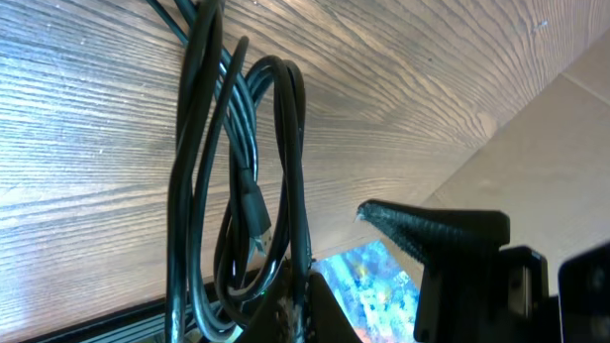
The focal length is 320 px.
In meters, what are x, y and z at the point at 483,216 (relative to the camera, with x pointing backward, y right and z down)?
(-0.175, 0.098, 0.025)

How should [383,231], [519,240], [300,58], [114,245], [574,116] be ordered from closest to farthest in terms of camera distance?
[383,231]
[300,58]
[114,245]
[574,116]
[519,240]

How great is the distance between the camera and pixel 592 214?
0.664m

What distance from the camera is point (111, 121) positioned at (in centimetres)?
18.0

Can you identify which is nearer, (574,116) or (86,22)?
(86,22)

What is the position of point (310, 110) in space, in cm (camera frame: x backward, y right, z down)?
(-27.9, 0.5, -5.3)

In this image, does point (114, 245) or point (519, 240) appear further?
point (519, 240)

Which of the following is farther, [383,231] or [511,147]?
[511,147]

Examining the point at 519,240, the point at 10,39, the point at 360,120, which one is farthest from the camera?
the point at 519,240

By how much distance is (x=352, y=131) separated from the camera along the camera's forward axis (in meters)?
0.349

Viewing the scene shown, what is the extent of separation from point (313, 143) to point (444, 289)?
17.9 centimetres

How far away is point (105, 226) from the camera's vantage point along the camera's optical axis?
239 mm

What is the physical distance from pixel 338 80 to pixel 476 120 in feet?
1.433

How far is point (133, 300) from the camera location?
0.350 m

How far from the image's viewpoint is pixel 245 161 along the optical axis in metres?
0.177

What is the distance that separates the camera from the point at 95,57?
0.151 meters

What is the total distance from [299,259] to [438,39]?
0.982 feet

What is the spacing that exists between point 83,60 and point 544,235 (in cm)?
87.9

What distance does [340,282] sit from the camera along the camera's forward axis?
42.84 inches

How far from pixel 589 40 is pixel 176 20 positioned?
2.610ft

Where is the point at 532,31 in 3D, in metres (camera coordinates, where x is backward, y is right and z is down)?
(-0.427, 0.304, -0.188)

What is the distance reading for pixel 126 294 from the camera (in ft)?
1.091

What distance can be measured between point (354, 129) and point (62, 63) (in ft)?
0.855
